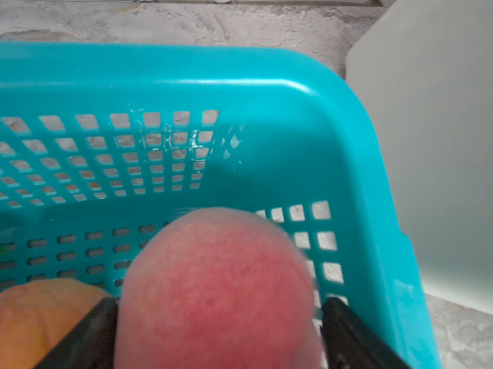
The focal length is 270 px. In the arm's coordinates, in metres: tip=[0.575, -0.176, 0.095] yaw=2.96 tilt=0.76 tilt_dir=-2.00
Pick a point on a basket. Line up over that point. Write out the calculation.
Basket: at (136, 74)
Where the gripper would land: (222, 313)
Offset right in the image ≈ -0.033 m
Offset up in the image ≈ 0.068 m
Image right, in the arm's axes = (cos(yaw), sin(yaw)) = (cos(2.96), sin(2.96)) = (-0.984, 0.181)
Image up, in the arm's axes = (-sin(yaw), cos(yaw)) = (-0.181, -0.984)
Move = offset right × image right + offset up × image up = -0.033 × (-0.984, 0.181) + 0.068 × (-0.181, -0.984) = (0.020, -0.073) m
Goal = tip + move = (0.575, -0.176) + (0.020, -0.073) = (0.595, -0.249) m
Distance to move = √(0.020² + (-0.073)²) = 0.076 m
Lined up before moving (within 0.02 m)? 0.076 ≥ 0.02, so no
